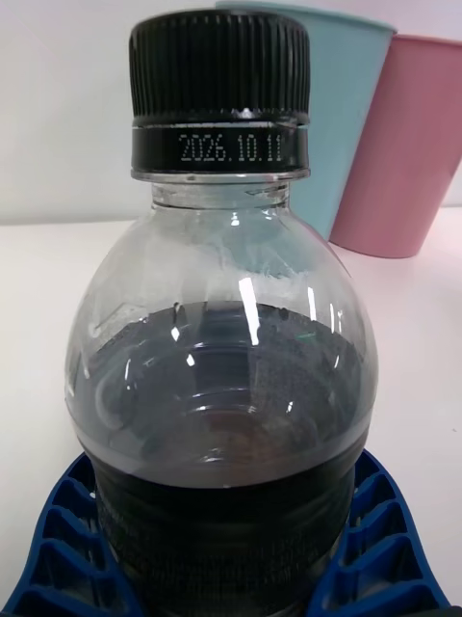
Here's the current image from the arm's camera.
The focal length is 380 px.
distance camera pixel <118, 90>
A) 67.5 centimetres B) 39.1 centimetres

B

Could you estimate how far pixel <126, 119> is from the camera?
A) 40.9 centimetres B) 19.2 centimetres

A

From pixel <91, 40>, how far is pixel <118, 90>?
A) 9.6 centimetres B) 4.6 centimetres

B

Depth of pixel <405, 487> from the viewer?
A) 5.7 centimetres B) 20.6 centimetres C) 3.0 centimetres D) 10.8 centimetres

B

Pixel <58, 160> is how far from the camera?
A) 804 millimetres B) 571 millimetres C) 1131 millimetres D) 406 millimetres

D

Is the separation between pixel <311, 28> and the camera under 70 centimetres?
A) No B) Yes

B

